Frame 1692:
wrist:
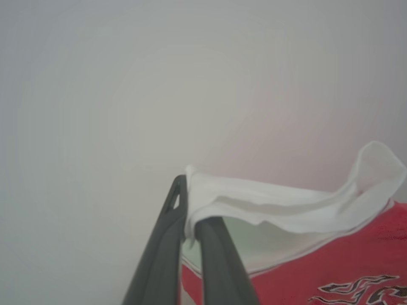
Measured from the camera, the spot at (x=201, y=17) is 11 inches away.
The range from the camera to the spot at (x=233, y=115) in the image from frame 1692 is 13 inches.
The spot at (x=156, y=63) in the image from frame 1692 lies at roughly 12 inches from the camera.
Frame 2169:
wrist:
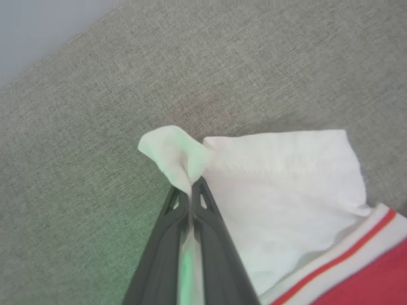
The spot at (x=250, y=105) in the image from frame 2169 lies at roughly 4 inches from the camera.
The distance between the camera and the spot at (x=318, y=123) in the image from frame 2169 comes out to 4 inches.
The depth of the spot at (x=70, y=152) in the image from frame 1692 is 12 inches.
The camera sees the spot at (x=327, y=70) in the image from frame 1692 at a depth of 12 inches.
